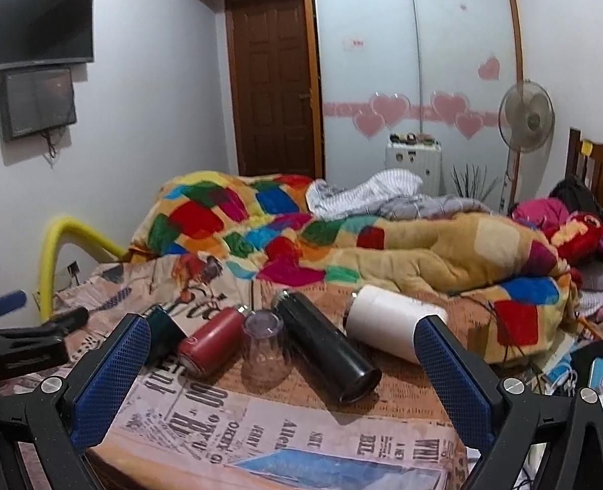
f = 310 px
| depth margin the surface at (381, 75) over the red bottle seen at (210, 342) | 1.488 m. |
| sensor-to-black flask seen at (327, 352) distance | 0.373 m. |
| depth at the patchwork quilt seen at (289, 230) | 0.961 m. |
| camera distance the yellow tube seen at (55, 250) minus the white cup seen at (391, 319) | 0.725 m. |
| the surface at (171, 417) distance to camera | 0.343 m. |
